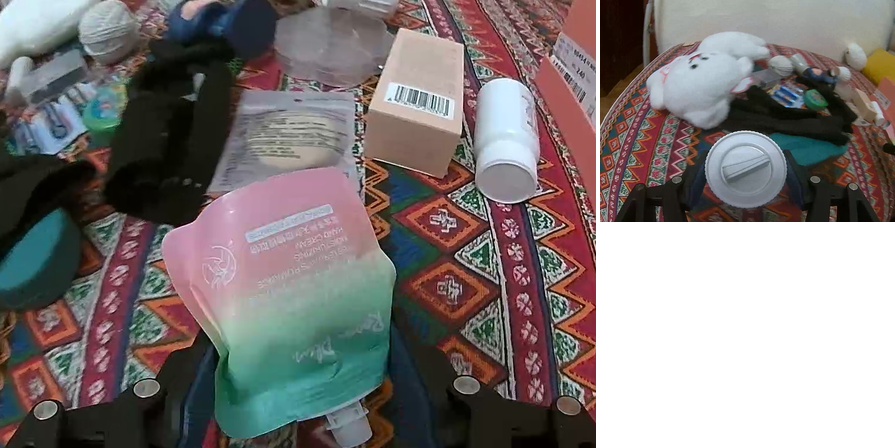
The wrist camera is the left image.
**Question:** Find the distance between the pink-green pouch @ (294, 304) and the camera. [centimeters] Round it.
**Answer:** 10

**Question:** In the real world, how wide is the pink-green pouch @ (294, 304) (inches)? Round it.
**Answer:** 2

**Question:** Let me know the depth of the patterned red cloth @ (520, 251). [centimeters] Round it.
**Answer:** 19

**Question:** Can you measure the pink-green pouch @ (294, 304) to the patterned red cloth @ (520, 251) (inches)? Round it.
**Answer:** 6

